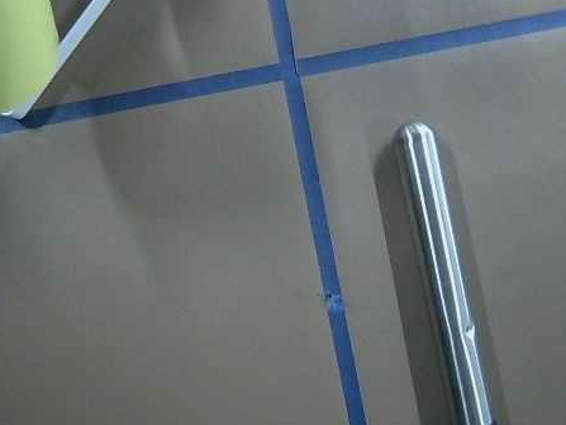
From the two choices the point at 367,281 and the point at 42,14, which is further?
the point at 367,281

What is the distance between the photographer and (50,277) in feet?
1.113

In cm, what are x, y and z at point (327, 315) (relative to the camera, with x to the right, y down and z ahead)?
(2.6, 5.9, 33.8)

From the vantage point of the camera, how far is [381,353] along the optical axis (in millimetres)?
337

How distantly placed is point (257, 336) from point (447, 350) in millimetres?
108

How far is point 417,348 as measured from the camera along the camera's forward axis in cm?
33.7

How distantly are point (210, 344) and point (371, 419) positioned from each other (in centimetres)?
10.4

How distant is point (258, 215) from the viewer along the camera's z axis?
0.338 metres

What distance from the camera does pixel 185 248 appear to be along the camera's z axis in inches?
13.32

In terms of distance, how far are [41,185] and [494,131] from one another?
25.9cm

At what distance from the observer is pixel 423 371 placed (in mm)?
337

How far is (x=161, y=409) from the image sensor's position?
0.339 meters

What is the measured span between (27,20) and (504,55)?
247 mm

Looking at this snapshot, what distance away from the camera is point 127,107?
339mm

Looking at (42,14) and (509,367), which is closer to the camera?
(42,14)

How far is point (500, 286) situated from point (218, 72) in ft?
0.665

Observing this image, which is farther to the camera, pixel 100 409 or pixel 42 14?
pixel 100 409

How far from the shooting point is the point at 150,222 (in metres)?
0.339

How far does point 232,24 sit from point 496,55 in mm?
151

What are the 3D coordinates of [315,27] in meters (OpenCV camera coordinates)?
(0.019, -0.104, 0.337)

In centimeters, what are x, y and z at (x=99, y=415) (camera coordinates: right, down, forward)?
(-10.6, 11.7, 33.9)
